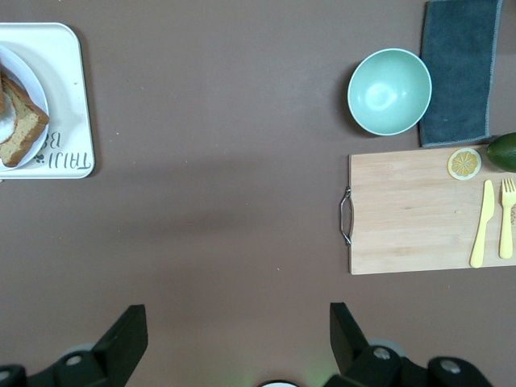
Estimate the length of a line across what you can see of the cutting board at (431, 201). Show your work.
True size ≈ 23.4 cm
Opposite edges: (430, 149), (434, 269)
Size in pixels = √((434 - 430)² + (269 - 149)²) = 120 px
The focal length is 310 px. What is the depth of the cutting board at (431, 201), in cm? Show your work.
Distance = focal length · true size / size in pixels = 310 · 23.4 / 120 = 60.5 cm
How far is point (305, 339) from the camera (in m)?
0.656
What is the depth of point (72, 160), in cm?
57.8
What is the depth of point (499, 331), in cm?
64.0
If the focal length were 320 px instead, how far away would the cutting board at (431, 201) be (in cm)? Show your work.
Distance = focal length · true size / size in pixels = 320 · 23.4 / 120 = 62.4 cm
